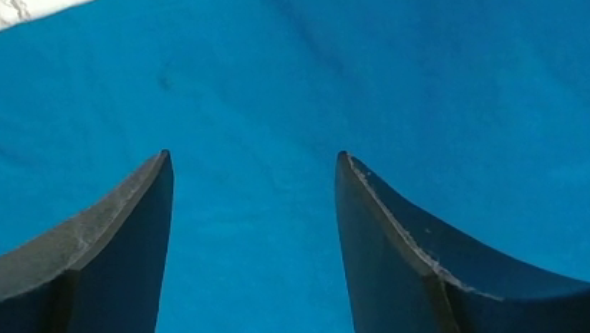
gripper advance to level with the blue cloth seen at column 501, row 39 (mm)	78
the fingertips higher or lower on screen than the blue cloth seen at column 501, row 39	lower
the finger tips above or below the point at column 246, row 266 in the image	above
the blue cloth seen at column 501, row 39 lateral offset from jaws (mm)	right 99
